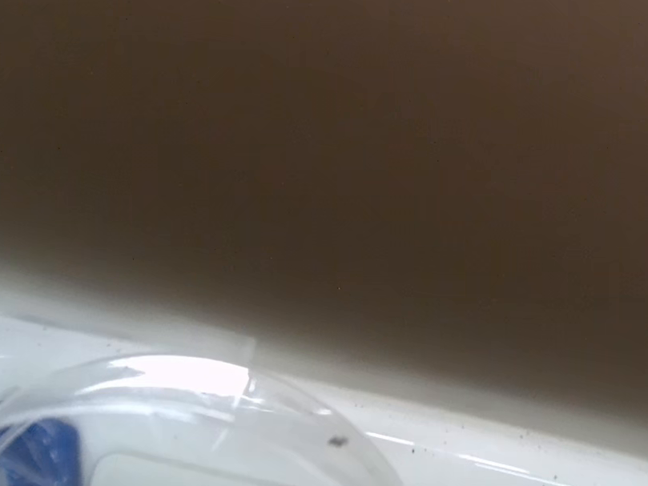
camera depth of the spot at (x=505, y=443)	16.3 cm
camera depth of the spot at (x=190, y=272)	18.8 cm
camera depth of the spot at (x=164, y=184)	19.6 cm
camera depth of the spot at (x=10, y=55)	21.1 cm
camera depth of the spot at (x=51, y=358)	18.3 cm
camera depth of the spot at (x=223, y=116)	19.9 cm
